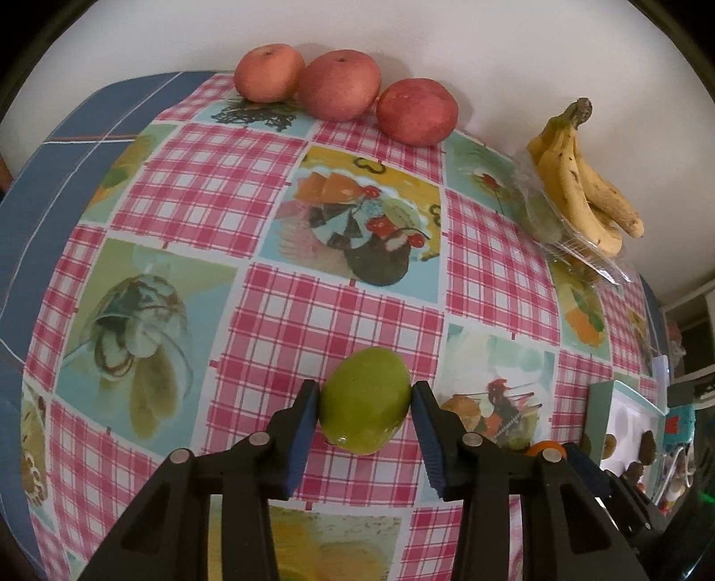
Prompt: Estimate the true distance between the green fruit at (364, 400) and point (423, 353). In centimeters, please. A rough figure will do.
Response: It comes to 7 cm.

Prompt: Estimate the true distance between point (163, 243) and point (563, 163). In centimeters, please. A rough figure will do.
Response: It comes to 31 cm.

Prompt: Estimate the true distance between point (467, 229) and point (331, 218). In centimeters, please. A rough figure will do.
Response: It comes to 11 cm.

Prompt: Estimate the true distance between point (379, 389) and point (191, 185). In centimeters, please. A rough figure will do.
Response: It comes to 18 cm.

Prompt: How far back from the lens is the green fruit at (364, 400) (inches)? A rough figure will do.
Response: That's 4 in.

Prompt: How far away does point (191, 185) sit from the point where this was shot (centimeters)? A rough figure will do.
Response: About 15 cm from the camera.

